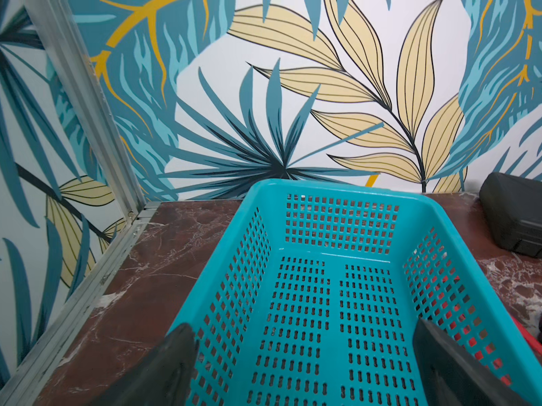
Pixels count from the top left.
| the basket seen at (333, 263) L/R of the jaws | right |
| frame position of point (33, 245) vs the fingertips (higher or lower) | higher |
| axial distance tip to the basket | 211 mm |
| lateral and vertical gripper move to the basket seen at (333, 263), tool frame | right by 45 mm; down by 149 mm |
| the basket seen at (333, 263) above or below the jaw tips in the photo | above |
